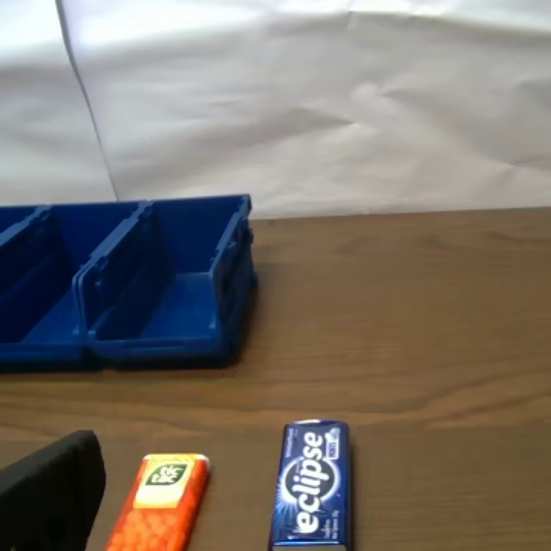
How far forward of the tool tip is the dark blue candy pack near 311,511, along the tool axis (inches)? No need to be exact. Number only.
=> 3
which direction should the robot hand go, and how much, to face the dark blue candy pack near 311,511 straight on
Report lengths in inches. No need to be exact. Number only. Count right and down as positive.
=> [-1, 6]
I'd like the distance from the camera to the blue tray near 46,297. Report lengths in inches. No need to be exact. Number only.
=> 18
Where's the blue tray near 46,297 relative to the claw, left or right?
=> left
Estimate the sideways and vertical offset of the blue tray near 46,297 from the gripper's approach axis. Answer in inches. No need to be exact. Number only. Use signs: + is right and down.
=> [-11, 6]
